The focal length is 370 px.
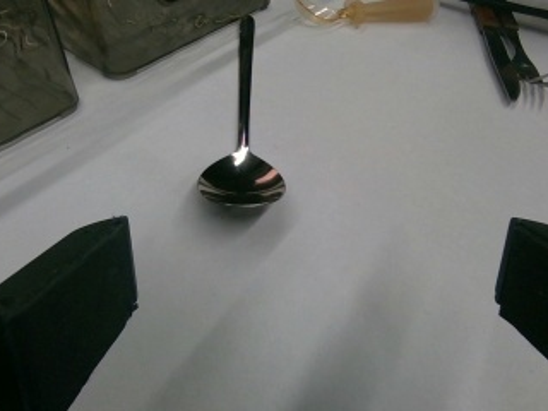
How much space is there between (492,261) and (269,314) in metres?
0.105

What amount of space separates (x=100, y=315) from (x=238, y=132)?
0.444ft

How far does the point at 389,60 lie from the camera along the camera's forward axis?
0.262m

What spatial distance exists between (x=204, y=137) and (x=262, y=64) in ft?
0.257

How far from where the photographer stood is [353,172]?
7.39 inches

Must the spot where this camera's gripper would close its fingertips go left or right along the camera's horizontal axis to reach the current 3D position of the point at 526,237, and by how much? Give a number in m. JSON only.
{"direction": "right", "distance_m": 0.041}

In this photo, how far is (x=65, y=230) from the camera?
14.7 centimetres

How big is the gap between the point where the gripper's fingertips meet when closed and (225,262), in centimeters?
4.9

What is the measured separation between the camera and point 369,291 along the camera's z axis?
147 millimetres

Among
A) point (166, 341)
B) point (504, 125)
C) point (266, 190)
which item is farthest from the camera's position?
point (504, 125)

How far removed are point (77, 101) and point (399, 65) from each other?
206mm

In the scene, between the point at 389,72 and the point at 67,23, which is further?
the point at 389,72

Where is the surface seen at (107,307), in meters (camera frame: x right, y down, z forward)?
(-0.033, 0.020, 0.075)

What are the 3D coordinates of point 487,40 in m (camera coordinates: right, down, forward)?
(0.169, -0.131, 0.289)

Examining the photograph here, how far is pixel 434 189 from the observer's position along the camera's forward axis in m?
0.188

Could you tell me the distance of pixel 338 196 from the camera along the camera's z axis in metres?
0.176

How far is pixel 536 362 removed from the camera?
0.137m

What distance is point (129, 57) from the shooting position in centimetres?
20.2

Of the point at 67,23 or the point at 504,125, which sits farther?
the point at 504,125

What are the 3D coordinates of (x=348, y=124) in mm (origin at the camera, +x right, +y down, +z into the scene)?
(42, -46, 211)

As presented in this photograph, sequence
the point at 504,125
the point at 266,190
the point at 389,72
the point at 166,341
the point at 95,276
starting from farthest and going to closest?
the point at 389,72, the point at 504,125, the point at 266,190, the point at 166,341, the point at 95,276

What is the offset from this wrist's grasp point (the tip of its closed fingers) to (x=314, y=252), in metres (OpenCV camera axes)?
(0.005, 0.012, 0.042)

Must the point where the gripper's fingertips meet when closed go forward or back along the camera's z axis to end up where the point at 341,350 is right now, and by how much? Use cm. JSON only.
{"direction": "forward", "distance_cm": 1.8}

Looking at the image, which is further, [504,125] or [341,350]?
[504,125]

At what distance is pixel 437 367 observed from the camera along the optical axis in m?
0.132

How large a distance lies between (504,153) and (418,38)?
13.0 centimetres

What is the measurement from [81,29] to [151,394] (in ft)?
0.589
